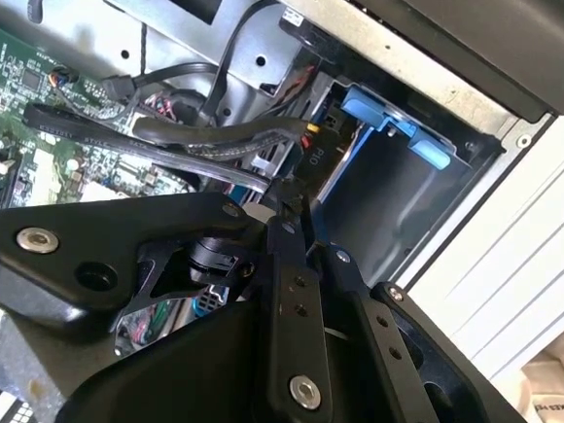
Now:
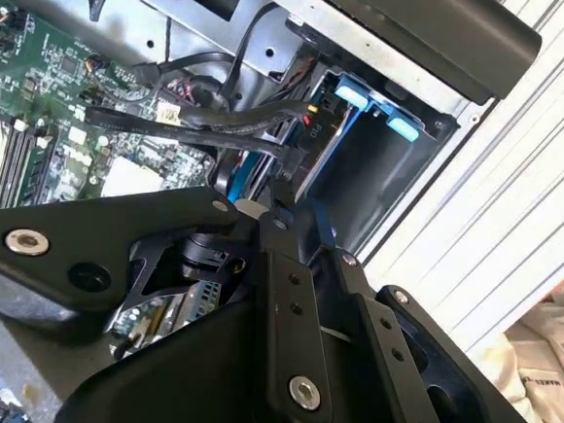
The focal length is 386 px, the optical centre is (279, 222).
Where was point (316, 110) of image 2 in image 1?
[317, 130]
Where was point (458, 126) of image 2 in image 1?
[503, 151]
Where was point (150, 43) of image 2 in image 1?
[124, 53]
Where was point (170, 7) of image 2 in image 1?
[139, 8]
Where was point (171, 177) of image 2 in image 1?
hidden
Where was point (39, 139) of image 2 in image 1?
out of view
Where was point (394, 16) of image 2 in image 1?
[422, 8]
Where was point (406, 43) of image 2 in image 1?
[438, 44]
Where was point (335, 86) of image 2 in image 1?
[342, 99]
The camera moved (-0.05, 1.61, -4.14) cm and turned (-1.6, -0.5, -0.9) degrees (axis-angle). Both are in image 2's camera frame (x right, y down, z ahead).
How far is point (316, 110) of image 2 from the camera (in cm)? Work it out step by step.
Same point in image 1: (317, 130)
Lens distortion: small
Without the rotation = (317, 130) rotated by (1.6, 0.5, 0.9) degrees = (322, 119)
Disparity in y = 119 - 110 = 9 px, too small to triangulate
Depth ≈ 18.9 cm
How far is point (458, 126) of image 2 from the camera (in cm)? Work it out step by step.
Same point in image 1: (503, 151)
Lens distortion: small
Without the rotation = (503, 151) rotated by (1.6, 0.5, 0.9) degrees = (510, 143)
Disparity in x = 510 - 458 = 52 px
Pixels from centre = 510 - 279 = 231 px
Depth = (focal length * move right - pixels from centre * move ahead) / disparity = (386 * (-0.05) - 231 * (-4.14)) / 52 = (-19.3 - (-956.34)) / 52 = 937.04 / 52 = 18.0 cm
